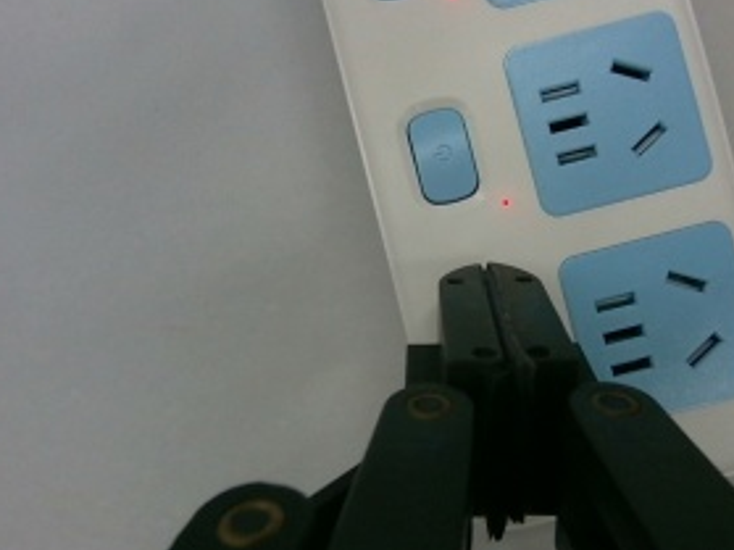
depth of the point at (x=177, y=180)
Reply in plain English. 14.8 centimeters.
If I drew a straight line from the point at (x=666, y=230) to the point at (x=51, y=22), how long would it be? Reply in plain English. The distance is about 15.5 centimeters.
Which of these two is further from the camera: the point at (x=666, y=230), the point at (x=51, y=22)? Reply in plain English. That's the point at (x=51, y=22).
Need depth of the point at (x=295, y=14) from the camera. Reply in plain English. It's roughly 14.5 centimeters from the lens.
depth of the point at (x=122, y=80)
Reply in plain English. Roughly 15.1 centimeters from the viewpoint.
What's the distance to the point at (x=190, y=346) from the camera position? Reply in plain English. It's roughly 14.7 centimeters from the lens.
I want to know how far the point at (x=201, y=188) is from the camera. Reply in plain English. Estimated at 14.7 centimeters.
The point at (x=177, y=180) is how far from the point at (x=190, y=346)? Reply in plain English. ~4.1 centimeters
